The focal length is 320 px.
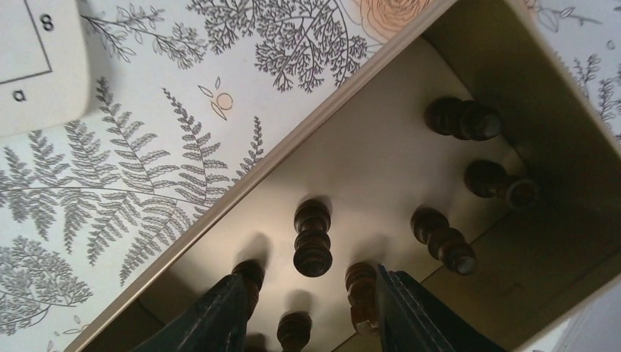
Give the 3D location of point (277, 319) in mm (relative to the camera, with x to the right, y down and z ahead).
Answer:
(-18, 74, 165)

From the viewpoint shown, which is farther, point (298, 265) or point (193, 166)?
point (193, 166)

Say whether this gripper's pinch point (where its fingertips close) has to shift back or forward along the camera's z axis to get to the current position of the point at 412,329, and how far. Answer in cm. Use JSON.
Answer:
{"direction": "back", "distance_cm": 2.5}

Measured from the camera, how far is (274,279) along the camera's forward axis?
0.525ft

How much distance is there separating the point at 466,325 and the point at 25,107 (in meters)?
0.19

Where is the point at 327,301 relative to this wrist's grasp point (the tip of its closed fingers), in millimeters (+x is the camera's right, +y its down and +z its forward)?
(6, 29, 68)

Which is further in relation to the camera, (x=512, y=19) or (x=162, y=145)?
(x=162, y=145)

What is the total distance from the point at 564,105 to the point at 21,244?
23.5 cm

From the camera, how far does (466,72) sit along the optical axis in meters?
0.13

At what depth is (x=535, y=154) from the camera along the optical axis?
0.420 feet

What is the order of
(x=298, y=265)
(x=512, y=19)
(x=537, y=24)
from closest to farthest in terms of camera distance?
(x=512, y=19) → (x=298, y=265) → (x=537, y=24)

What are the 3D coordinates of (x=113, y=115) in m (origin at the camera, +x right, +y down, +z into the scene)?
(-0.091, -0.029, 0.143)

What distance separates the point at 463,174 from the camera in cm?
14.8

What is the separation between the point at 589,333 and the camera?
170 millimetres

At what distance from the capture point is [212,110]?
5.63 inches

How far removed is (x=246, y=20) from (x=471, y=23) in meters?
0.09

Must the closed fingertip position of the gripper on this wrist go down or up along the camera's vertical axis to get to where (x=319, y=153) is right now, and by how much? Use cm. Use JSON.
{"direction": "up", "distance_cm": 4.5}

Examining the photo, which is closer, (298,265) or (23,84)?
(298,265)

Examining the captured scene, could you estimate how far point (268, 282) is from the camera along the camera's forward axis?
160mm

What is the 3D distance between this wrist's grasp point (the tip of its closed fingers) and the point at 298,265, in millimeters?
16

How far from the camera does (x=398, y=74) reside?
137 mm

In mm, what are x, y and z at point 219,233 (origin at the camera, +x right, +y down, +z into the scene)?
(-45, 27, 154)

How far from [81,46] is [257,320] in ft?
0.50

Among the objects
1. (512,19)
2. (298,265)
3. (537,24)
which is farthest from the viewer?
(537,24)

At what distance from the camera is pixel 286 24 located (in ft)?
0.44

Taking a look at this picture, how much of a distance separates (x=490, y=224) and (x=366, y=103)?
8.5 cm

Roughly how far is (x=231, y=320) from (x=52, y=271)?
139mm
